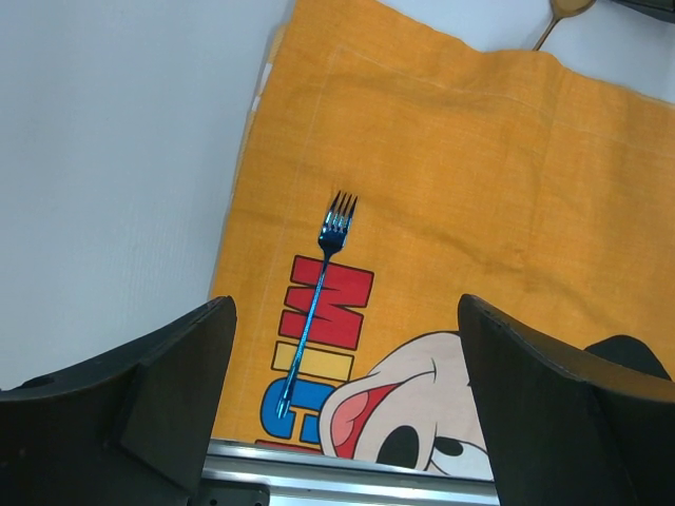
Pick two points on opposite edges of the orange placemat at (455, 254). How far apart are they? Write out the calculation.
True size ≈ 40.6 cm
Edges: (421, 470), (488, 53)
Apparent size = √((488 − 421)² + (470 − 53)²) = 422 px
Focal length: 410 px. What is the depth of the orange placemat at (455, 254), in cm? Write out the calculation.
Distance = focal length × true size / apparent size = 410 × 40.6 / 422 = 39.4 cm
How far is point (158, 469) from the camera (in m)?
0.090
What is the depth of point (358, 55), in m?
0.363
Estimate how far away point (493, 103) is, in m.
0.385
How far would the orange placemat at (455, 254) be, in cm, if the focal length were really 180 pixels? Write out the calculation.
Distance = focal length × true size / apparent size = 180 × 40.6 / 422 = 17.3 cm
